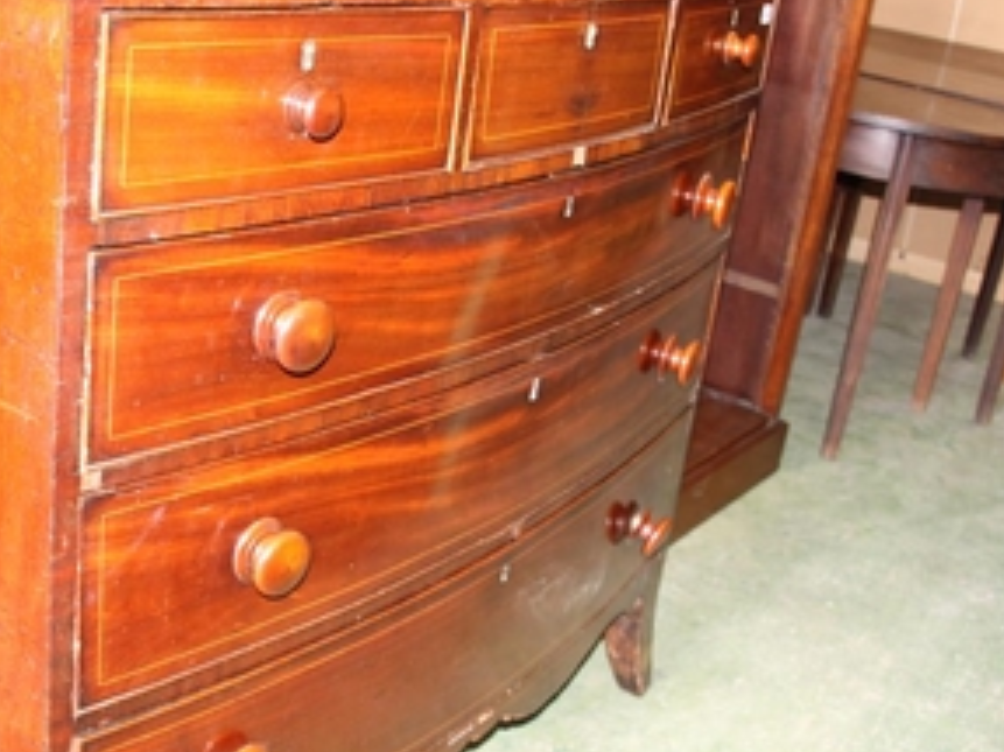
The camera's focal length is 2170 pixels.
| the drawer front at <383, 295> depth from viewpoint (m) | 2.3 |
